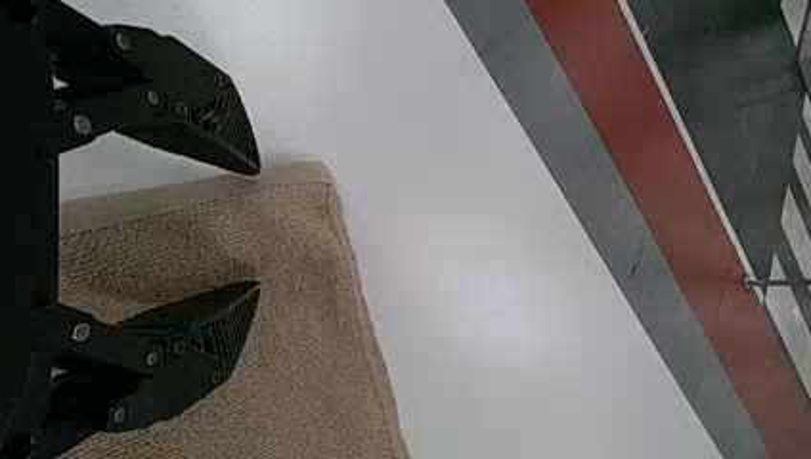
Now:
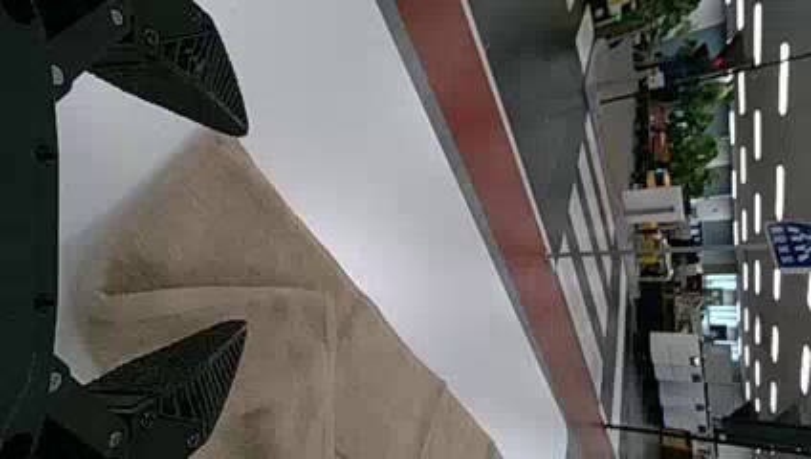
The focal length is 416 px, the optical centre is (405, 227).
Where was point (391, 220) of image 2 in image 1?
[404, 258]
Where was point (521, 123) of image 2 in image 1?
[700, 117]
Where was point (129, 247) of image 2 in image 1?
out of view
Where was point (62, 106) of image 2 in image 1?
out of view
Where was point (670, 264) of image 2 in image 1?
out of view
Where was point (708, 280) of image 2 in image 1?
out of view
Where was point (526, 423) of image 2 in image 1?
out of view
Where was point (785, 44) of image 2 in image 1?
out of view
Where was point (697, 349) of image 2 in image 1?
out of view
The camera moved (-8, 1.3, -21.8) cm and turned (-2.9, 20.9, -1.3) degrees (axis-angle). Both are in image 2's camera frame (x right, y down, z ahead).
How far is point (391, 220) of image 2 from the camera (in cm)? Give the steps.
Same point in image 1: (404, 258)
Lens distortion: small
Corrected for the turn = (404, 258) rotated by (2.9, -20.9, 1.3) degrees = (245, 236)
Parallax in x = 245 − 391 = -146 px
Pixels from centre = 245 − 405 = -160 px
Depth = (focal length × move right − pixels from centre × move ahead) / parallax = (416 × (-8) − (-160) × (-21.8)) / (-146) = (-3328 − 3488) / (-146) = -6816 / (-146) = 46.7 cm
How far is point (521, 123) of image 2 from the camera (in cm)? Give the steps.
Same point in image 1: (700, 117)
Lens distortion: small
Corrected for the turn = (700, 117) rotated by (2.9, -20.9, 1.3) degrees = (516, 118)
Parallax in x = 516 − 521 = -5 px, too small to triangulate
Depth by eye ≈ 349.3 cm
